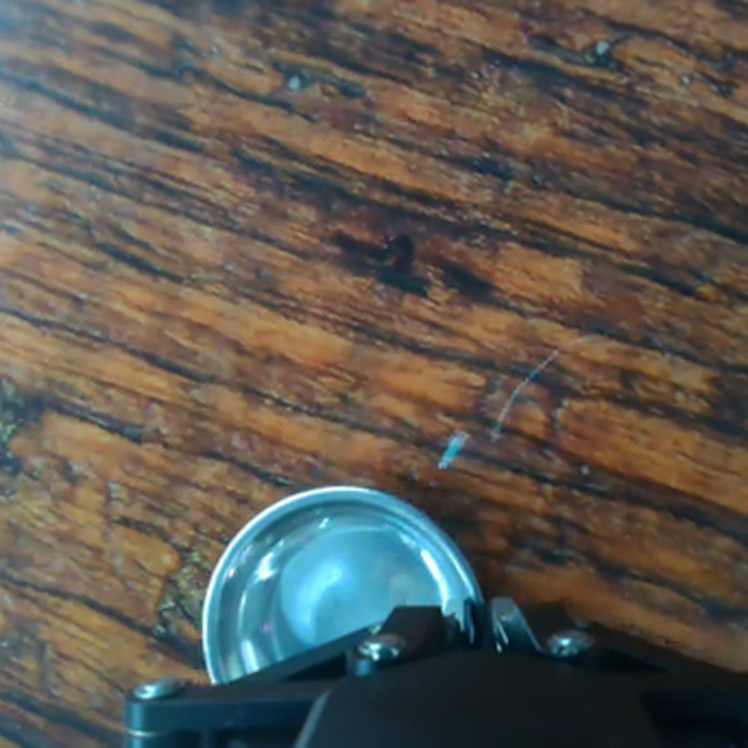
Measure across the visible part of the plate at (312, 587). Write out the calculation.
Physical size ≈ 6.1 cm
Edges: (204, 602), (449, 541)
Size in pixels = √((449 - 204)² + (602 - 541)²) = 252 px
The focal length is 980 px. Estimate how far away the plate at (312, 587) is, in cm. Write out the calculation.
Depth = focal length · physical size / size in pixels = 980 · 6.1 / 252 = 23.7 cm
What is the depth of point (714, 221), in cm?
26.5
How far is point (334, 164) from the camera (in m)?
0.273
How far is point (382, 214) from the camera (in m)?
0.273
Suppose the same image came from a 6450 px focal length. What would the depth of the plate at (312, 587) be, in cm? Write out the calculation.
Depth = focal length · physical size / size in pixels = 6450 · 6.1 / 252 = 156.1 cm
